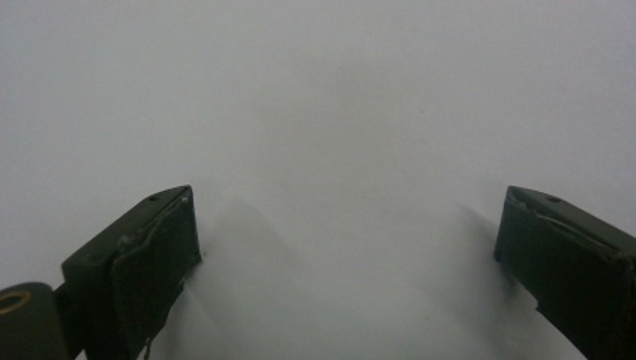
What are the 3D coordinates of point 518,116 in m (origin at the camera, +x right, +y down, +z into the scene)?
(0.079, -0.025, 0.128)

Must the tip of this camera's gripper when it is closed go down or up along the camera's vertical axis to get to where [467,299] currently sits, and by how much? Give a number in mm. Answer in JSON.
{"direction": "down", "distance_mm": 31}

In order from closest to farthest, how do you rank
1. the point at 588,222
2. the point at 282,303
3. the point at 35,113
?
the point at 588,222
the point at 282,303
the point at 35,113

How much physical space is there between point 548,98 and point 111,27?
0.623ft

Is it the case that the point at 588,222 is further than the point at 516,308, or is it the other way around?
the point at 516,308

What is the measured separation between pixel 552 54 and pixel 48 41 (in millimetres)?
221

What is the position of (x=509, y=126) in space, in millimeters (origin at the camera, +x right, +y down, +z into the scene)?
(75, -21, 127)

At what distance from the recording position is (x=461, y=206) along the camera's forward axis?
116 mm

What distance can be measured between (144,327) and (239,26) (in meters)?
0.13

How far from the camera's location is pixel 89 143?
0.408ft

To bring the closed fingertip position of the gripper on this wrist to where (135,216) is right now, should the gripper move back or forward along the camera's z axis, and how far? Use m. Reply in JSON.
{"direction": "back", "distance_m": 0.042}

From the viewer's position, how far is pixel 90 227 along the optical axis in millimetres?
110

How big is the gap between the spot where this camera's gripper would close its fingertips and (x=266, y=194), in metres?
0.03

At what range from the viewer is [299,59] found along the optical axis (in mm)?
138

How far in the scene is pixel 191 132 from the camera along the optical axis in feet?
0.42

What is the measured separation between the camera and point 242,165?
0.12m

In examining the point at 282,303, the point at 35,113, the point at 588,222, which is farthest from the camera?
the point at 35,113

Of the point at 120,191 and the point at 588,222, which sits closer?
the point at 588,222

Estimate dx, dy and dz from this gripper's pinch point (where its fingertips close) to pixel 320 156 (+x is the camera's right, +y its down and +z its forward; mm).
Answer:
(-8, -15, 10)

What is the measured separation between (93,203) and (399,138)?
0.374 feet

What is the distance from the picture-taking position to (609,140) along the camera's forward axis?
121mm

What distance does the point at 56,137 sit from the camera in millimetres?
125

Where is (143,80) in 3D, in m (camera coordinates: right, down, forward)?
(-0.073, -0.042, 0.137)

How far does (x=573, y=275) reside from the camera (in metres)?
0.06

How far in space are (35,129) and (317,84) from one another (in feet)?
0.36

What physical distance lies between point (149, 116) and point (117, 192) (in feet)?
0.11
